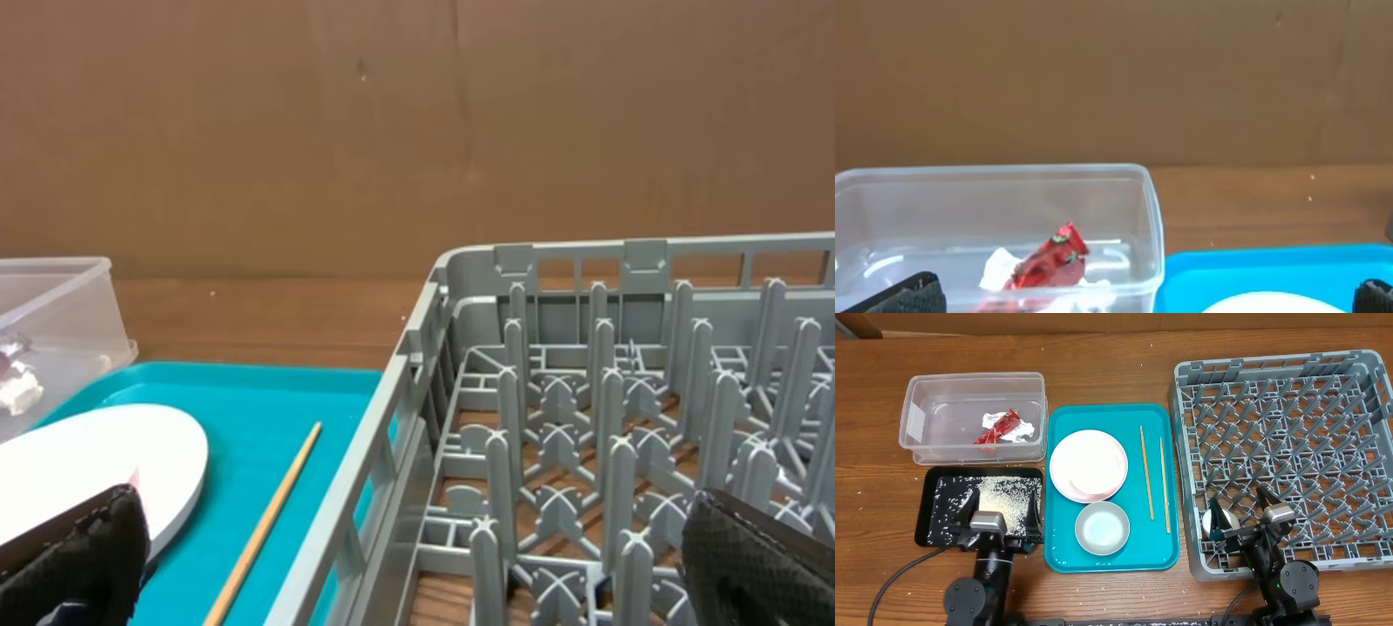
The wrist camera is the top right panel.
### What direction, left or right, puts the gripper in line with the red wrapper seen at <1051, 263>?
Compared with the jaws, the red wrapper seen at <1051, 263> is off to the left.

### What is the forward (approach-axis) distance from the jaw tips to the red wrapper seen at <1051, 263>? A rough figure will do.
Moving straight along its axis, the tool tip reaches the level of the red wrapper seen at <1051, 263> after 0.22 m.

